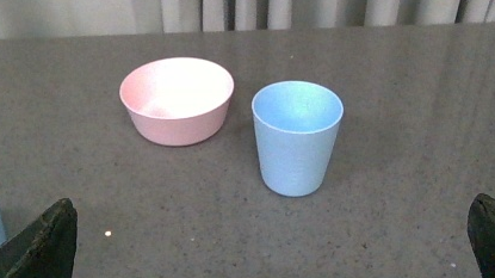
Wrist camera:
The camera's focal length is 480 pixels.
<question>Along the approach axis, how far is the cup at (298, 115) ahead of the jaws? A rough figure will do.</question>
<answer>31 cm.</answer>
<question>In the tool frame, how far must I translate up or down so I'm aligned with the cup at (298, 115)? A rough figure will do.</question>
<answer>Down 16 cm.</answer>
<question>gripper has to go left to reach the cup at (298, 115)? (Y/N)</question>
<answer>N.</answer>
